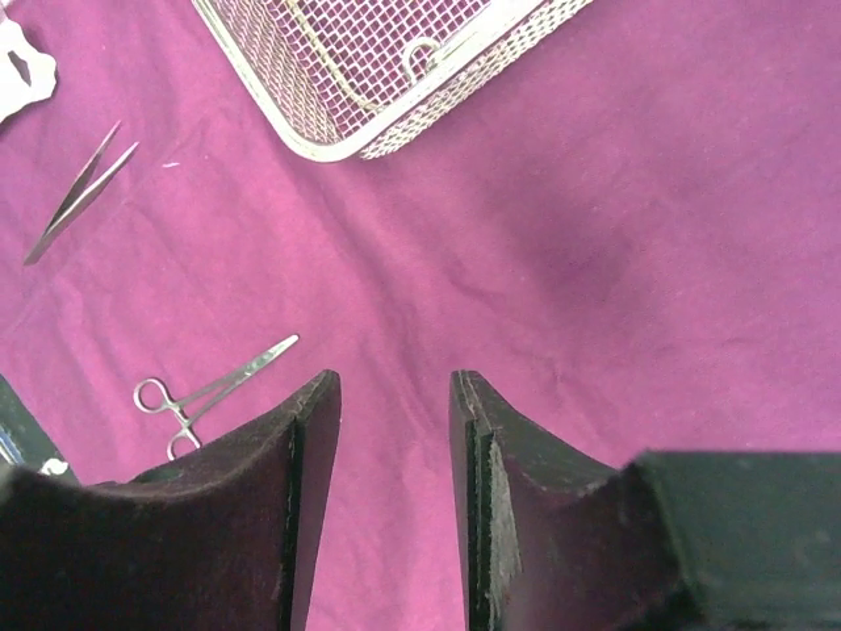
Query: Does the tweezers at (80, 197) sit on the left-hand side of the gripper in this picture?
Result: Yes.
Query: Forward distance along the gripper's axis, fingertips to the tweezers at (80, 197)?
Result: Around 0.19m to go.
